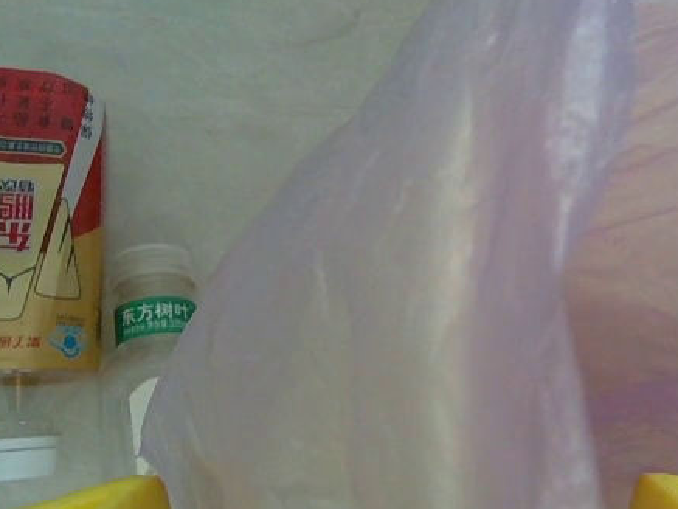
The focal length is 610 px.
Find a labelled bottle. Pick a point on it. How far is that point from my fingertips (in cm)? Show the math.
Where the fingertips would meet: pixel (399, 508), depth: about 9.3 cm
Labelled bottle: pixel (22, 148), depth: about 26.8 cm
Forward = object depth - fingertip depth = 26.8 - 9.3 = 17.5 cm
Right of the fingertips: about -16.6 cm
Down from the fingertips: about -9.3 cm
Total distance = sqrt(forward^2 + right^2 + down^2) = sqrt(17.5^2 + (-16.6)^2 + (-9.3)^2) = 25.9 cm
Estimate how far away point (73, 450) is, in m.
0.298
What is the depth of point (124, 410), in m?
0.303
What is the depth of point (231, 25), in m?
0.396
